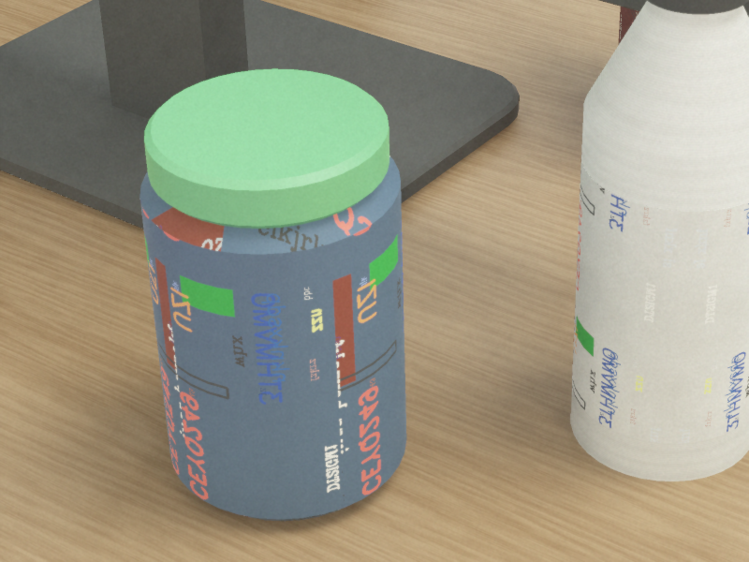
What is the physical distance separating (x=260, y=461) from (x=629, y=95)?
14.8 centimetres

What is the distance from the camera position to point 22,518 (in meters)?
0.54

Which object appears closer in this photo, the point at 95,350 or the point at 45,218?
the point at 95,350

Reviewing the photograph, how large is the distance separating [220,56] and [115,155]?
57 mm

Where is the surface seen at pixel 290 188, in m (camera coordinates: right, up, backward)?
(-0.022, 0.024, -0.467)

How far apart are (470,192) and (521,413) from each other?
0.14 m

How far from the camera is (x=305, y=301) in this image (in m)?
0.48

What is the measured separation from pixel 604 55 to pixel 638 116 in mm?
305

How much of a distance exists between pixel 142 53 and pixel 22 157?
6.3cm

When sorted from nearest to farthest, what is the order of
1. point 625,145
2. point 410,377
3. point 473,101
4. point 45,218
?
point 625,145 < point 410,377 < point 45,218 < point 473,101

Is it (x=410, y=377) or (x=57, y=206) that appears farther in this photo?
(x=57, y=206)

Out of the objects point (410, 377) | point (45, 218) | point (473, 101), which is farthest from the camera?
point (473, 101)

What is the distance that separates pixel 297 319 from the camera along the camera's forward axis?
0.49m

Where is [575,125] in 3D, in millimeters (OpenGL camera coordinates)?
(83, 64, -731)

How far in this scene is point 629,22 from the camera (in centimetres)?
73.1

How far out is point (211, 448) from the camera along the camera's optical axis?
51.8 centimetres

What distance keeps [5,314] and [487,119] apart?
0.695 feet

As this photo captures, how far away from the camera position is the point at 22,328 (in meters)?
0.62

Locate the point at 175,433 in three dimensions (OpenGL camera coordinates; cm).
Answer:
(-5.9, -4.5, -53.1)

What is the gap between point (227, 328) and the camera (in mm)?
489

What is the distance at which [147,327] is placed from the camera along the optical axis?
2.033ft

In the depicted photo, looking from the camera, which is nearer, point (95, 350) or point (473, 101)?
point (95, 350)

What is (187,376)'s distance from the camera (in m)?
0.51
